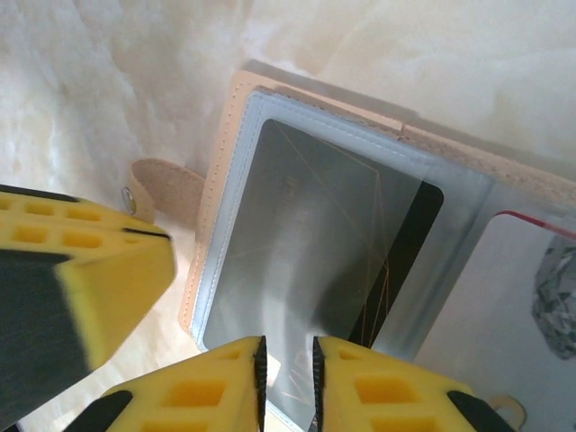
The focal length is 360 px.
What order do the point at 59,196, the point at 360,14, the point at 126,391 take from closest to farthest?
1. the point at 126,391
2. the point at 360,14
3. the point at 59,196

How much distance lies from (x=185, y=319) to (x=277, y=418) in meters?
0.054

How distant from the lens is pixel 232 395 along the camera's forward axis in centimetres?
6.3

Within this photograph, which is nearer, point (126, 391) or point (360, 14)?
point (126, 391)

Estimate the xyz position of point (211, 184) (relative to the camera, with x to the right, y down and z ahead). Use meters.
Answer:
(-0.028, -0.013, 0.128)

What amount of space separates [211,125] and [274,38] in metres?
0.037

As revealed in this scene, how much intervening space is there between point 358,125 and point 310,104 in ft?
0.057

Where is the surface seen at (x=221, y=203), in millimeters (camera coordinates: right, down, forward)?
(-23, -6, 124)

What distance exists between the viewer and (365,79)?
0.311 feet

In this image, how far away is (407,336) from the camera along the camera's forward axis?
0.290 feet

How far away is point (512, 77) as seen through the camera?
0.253 feet

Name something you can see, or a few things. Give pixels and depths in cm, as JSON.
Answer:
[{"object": "dark gold-lined credit card", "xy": [407, 226], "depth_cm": 8.7}]

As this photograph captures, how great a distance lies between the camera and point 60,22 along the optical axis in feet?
0.568

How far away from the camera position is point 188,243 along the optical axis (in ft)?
0.468

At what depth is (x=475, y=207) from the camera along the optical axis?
0.258ft

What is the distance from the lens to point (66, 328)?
9.0cm

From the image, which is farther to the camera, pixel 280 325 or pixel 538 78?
pixel 280 325

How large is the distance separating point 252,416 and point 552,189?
0.271 ft
